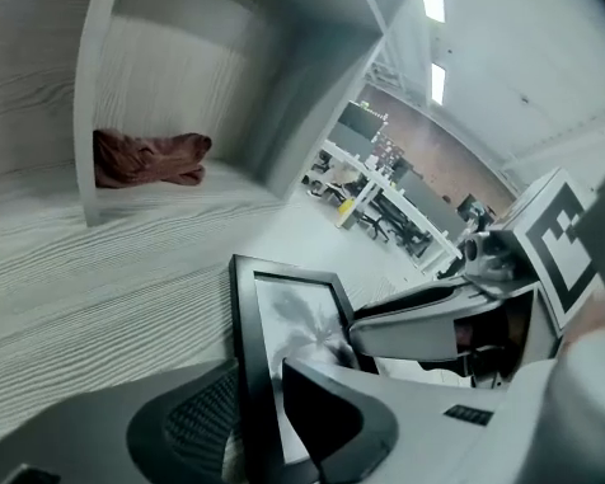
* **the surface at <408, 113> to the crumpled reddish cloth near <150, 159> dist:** 5236 mm
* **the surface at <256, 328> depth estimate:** 118 mm
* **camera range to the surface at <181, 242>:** 141 mm
